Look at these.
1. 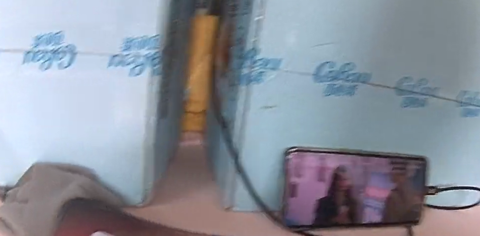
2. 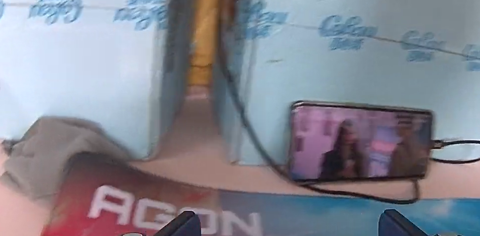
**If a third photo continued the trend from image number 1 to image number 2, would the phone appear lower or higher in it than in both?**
higher

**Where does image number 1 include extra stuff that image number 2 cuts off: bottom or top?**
top

